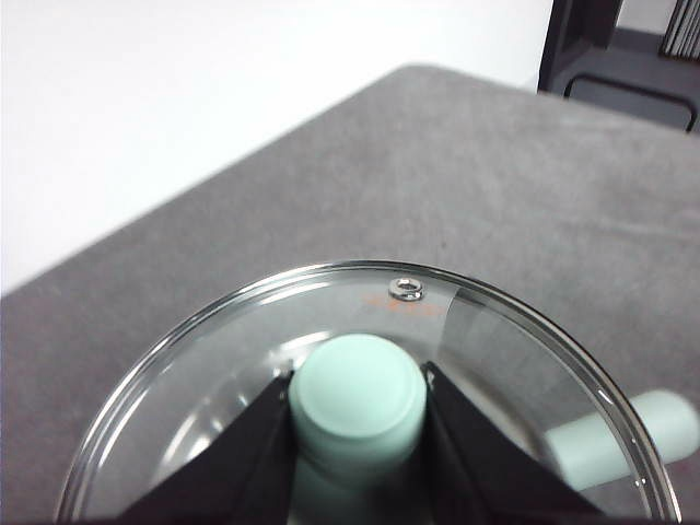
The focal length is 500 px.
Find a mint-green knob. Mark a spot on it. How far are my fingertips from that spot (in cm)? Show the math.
Where the fingertips would meet: at (362, 382), depth ~ 12.3 cm
Mint-green knob: at (358, 388), depth ~ 10.4 cm
Forward = object depth - fingertip depth = 10.4 - 12.3 = -1.9 cm
Right of the fingertips ~ -0.1 cm
Down from the fingertips ~ -0.3 cm
Straight-line distance = sqrt(forward**2 + right**2 + down**2) = sqrt((-1.9)**2 + (-0.1)**2 + (-0.3)**2) = 1.9 cm
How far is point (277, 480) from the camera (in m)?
0.090
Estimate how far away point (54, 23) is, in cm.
40.0
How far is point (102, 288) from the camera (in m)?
0.459
